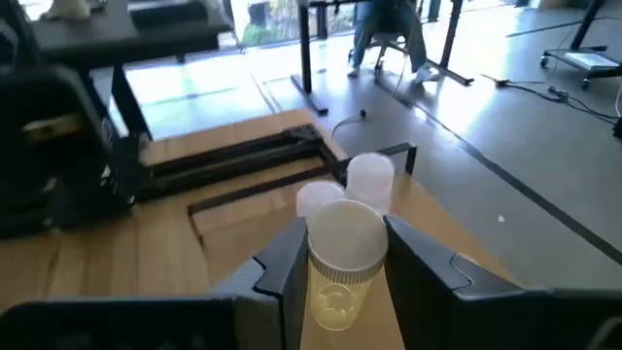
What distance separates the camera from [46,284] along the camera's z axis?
1.289 feet

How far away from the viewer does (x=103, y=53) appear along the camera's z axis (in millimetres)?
697

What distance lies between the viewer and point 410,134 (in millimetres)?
2212

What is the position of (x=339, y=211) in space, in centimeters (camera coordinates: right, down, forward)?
(0.7, 1.1, 10.1)

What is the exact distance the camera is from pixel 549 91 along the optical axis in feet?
8.681

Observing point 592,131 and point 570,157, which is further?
point 592,131

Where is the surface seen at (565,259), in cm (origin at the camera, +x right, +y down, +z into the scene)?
(110.3, 37.1, 138.3)

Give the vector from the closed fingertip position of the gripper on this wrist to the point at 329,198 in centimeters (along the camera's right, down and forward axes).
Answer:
(-0.2, -0.4, 8.5)

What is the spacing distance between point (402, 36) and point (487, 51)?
1.250 metres

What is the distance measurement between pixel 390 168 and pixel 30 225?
529 mm

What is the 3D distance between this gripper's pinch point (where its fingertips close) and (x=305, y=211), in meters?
0.088

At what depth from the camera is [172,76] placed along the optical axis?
3127mm

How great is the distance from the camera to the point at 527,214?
62.96 inches

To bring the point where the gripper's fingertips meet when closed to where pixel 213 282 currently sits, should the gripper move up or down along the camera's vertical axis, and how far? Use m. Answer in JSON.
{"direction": "down", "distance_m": 0.057}

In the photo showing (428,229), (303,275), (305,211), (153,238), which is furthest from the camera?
(153,238)

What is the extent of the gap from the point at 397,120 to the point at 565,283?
1448mm

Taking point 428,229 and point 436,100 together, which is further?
point 436,100

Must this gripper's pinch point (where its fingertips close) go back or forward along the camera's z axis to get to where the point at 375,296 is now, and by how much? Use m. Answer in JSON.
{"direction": "forward", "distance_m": 0.108}

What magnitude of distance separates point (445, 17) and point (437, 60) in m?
1.004

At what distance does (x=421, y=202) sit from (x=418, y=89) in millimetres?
2730

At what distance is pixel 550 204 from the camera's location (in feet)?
5.392

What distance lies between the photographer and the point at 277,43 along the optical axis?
3.595 metres

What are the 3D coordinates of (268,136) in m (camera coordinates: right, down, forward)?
(-0.092, -0.075, 0.604)

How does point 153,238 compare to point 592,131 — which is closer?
point 153,238

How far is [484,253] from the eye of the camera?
0.809 ft

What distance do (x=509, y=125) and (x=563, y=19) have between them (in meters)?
3.095

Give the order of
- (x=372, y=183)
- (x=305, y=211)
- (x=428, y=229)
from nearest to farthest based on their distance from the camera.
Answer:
1. (x=305, y=211)
2. (x=372, y=183)
3. (x=428, y=229)
